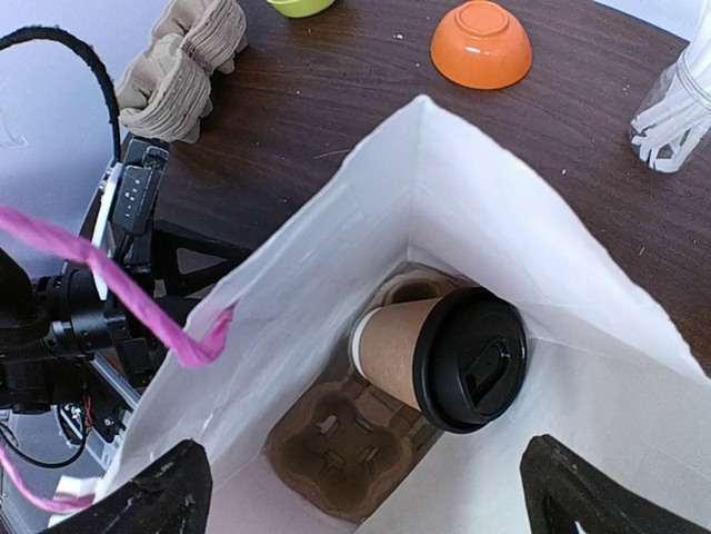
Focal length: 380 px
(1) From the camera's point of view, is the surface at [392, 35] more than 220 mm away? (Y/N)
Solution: Y
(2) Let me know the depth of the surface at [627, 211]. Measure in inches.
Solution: 11.8 in
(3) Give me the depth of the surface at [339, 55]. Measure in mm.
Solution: 417 mm
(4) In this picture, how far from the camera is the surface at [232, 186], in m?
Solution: 0.409 m
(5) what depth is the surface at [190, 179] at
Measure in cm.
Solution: 42.9 cm
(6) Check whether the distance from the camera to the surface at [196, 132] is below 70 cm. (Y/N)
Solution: Y
